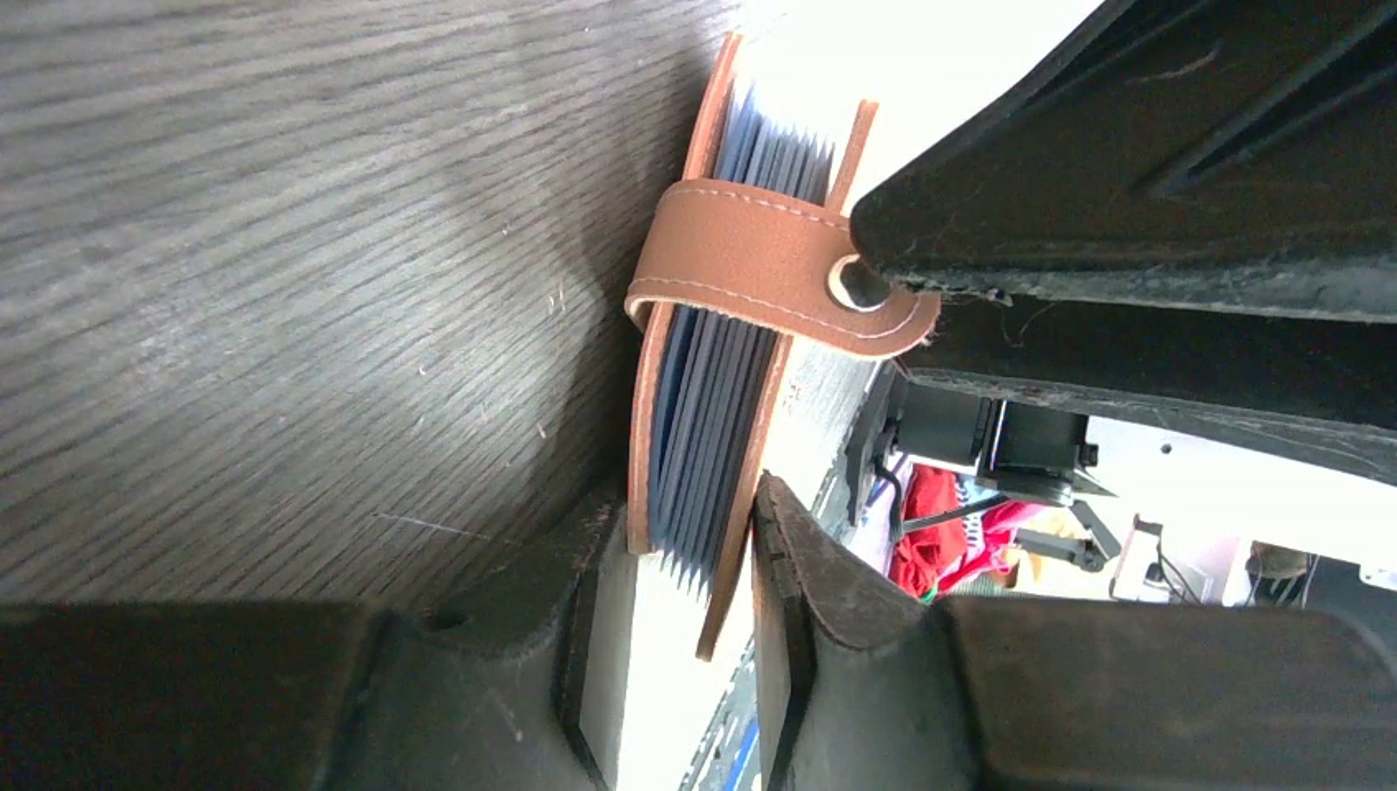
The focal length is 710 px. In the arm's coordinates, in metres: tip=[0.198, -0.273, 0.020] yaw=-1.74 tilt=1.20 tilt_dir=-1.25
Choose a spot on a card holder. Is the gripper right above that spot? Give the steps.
Card holder: pixel (743, 243)
Going straight down, the gripper lands at: (625, 471)
Gap right in the picture ≈ -0.010 m, after correcting for the viewing angle (in raw pixels, the point is right of the landing spot)
Gap up in the picture ≈ 0.054 m
Picture right, in the arm's axes = (cos(yaw), sin(yaw)) = (cos(-1.74), sin(-1.74)) = (-0.168, -0.986)
Picture up, in the arm's axes = (-sin(yaw), cos(yaw)) = (0.986, -0.168)
Move = gap right × picture right + gap up × picture up = -0.010 × (-0.168, -0.986) + 0.054 × (0.986, -0.168) = (0.055, 0.001) m
New position = tip + move = (0.198, -0.273) + (0.055, 0.001) = (0.253, -0.272) m
Distance to move = √(0.055² + 0.001²) = 0.055 m
Lined up (within 0.02 m)? 0.055 ≥ 0.02, so no
